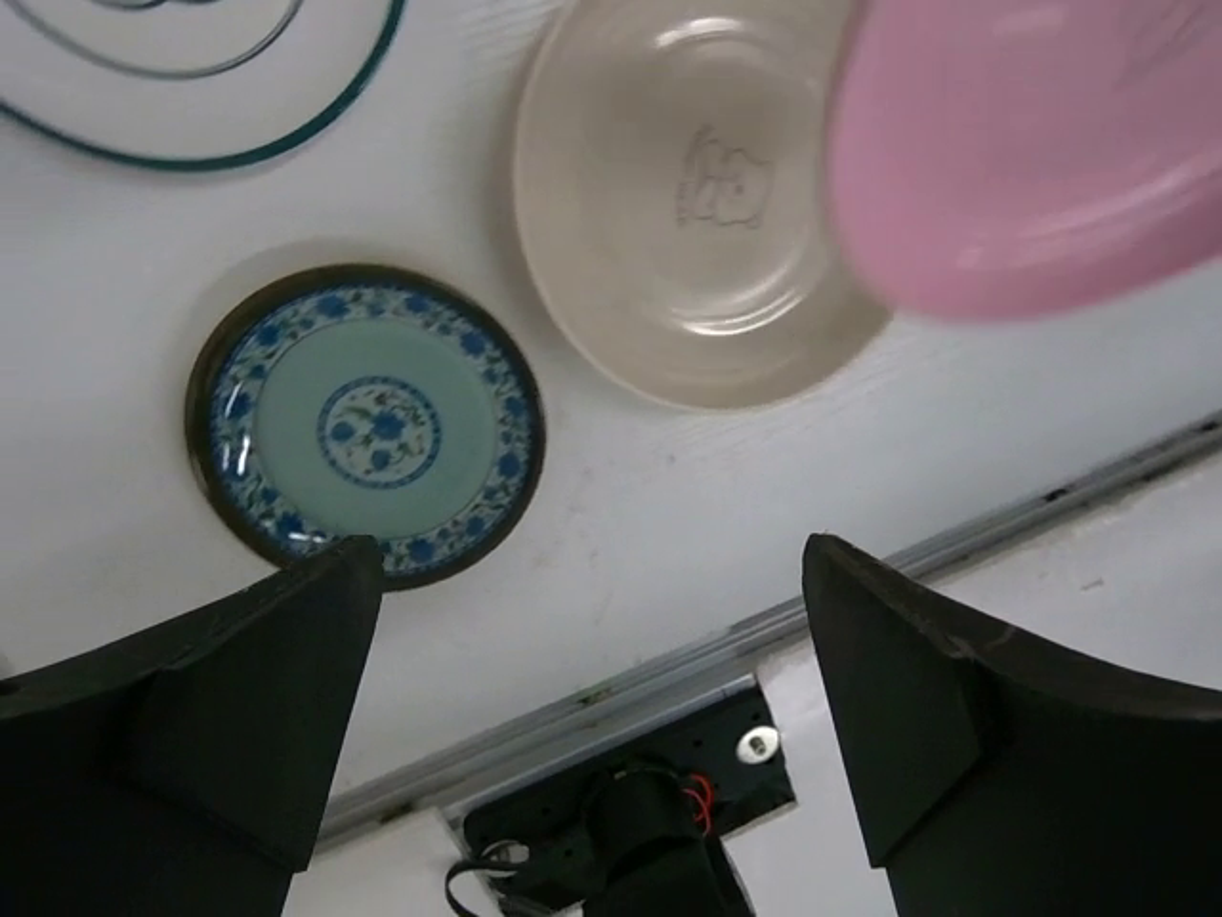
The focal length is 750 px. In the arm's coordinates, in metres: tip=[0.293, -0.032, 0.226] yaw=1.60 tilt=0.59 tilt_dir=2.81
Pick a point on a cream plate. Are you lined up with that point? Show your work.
Cream plate: pixel (669, 144)
Spot straight below the gripper: (500, 362)
Offset right in the picture ≈ 0.077 m
Offset up in the picture ≈ 0.090 m
Picture right, in the arm's axes = (cos(yaw), sin(yaw)) = (cos(1.60), sin(1.60)) = (-0.029, 1.000)
Picture up, in the arm's axes = (-sin(yaw), cos(yaw)) = (-1.000, -0.029)
Move = offset right * picture right + offset up * picture up = 0.077 * (-0.029, 1.000) + 0.090 * (-1.000, -0.029) = (-0.092, 0.074) m
Goal = tip + move = (0.293, -0.032) + (-0.092, 0.074) = (0.201, 0.042) m
Length of the move = sqrt((-0.092)^2 + 0.074^2) = 0.118 m
Lined up (within 0.02 m)? 0.118 >= 0.02, so no
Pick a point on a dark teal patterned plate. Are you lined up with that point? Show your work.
Dark teal patterned plate: pixel (363, 402)
Spot straight below the gripper: (500, 362)
Offset right in the picture ≈ -0.061 m
Offset up in the picture ≈ -0.016 m
Picture right, in the arm's axes = (cos(yaw), sin(yaw)) = (cos(1.60), sin(1.60)) = (-0.029, 1.000)
Picture up, in the arm's axes = (-sin(yaw), cos(yaw)) = (-1.000, -0.029)
Move = offset right * picture right + offset up * picture up = -0.061 * (-0.029, 1.000) + (-0.016) * (-1.000, -0.029) = (0.018, -0.061) m
Goal = tip + move = (0.293, -0.032) + (0.018, -0.061) = (0.311, -0.093) m
Length of the move = sqrt(0.018^2 + (-0.061)^2) = 0.064 m
Lined up (within 0.02 m)? 0.064 >= 0.02, so no
